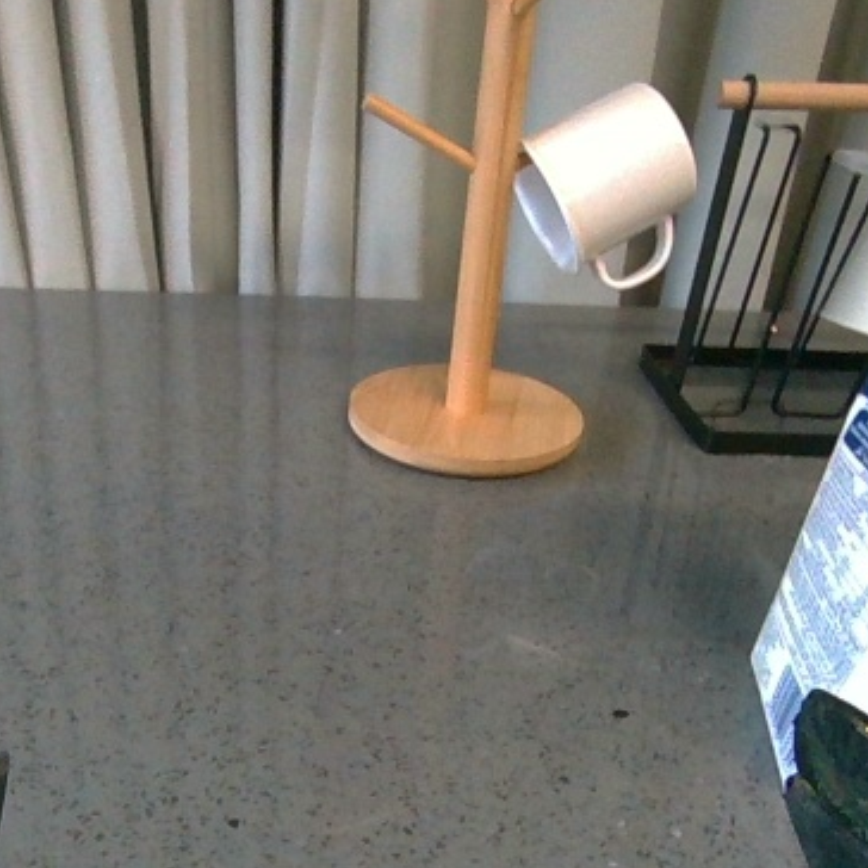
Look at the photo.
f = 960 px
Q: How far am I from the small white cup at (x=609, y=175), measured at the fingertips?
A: Approximately 0.405 m.
